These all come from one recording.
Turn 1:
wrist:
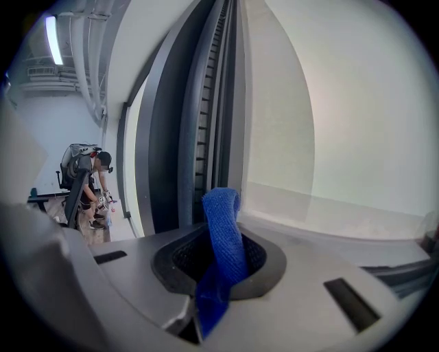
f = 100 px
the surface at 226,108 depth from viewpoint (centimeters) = 10.0
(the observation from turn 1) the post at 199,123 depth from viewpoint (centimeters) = 8.9
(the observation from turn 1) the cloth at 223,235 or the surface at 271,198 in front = cloth at 223,235
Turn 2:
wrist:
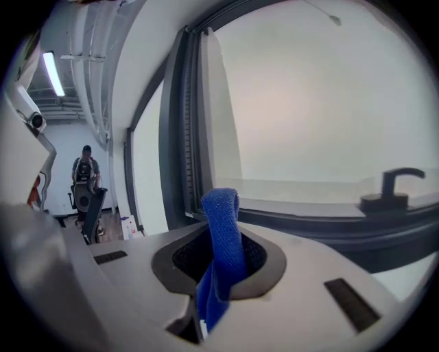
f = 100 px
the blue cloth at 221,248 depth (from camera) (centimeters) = 6.5
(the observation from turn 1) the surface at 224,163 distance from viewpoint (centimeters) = 10.8
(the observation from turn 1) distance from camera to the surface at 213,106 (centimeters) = 9.2
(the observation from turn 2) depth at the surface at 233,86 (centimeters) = 23.7
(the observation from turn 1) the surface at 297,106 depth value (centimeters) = 9.9
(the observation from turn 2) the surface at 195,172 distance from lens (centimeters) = 25.7
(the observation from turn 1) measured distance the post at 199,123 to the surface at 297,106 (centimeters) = 12.4
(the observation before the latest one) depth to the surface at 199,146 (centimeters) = 9.3
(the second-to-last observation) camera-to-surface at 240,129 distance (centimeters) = 11.7
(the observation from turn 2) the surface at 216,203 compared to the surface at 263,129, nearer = surface at 216,203
